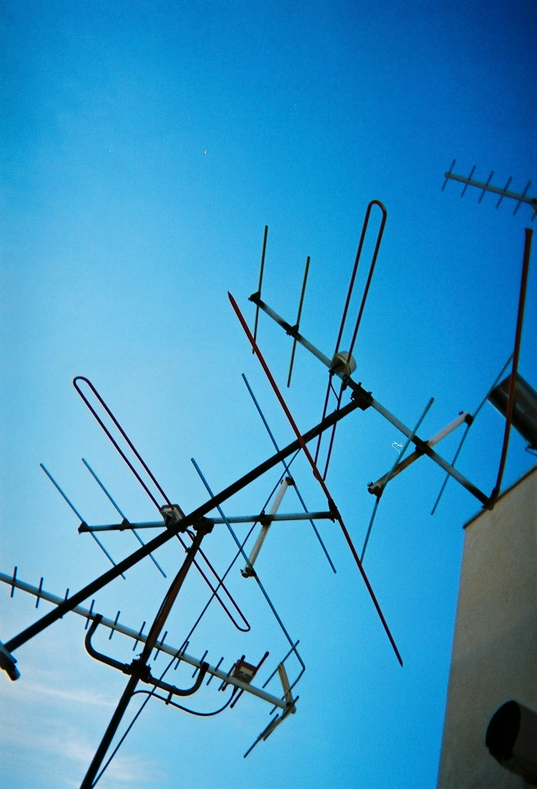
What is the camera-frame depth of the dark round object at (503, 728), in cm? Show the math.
Edges: (513, 700), (496, 760)
Actual span across the view: about 26.6 cm
Span in the image = sqrt((513 - 496)^2 + (760 - 700)^2) = 62 px
Focal length: about 630 px
Distance from the camera = focal length * actual span / span in the image = 630 * 26.6 / 62 = 270.3 cm
